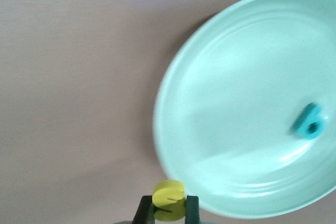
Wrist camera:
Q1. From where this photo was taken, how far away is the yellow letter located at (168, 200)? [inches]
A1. 5.7 inches.

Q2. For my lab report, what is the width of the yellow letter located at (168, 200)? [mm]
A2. 19 millimetres.

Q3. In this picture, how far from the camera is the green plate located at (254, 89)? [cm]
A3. 21.7 centimetres.

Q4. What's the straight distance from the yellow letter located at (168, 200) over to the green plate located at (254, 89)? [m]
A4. 0.119 metres.

